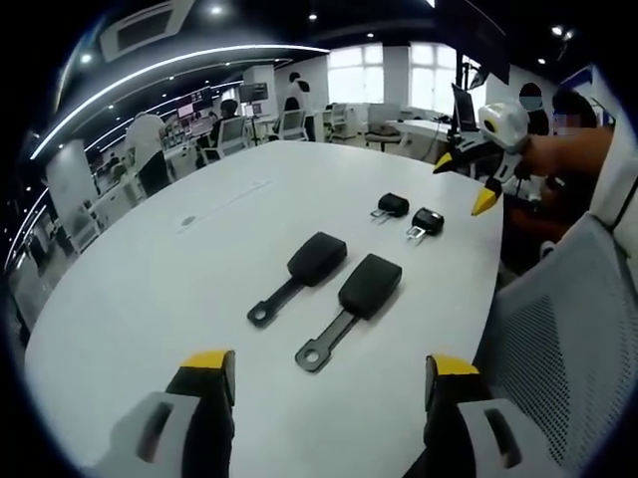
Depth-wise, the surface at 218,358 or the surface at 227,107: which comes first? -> the surface at 218,358
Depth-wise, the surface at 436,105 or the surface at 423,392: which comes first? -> the surface at 423,392
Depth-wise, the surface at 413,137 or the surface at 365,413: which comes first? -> the surface at 365,413
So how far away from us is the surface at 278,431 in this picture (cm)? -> 13.3 cm
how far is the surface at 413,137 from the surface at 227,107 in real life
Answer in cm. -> 216.1 cm
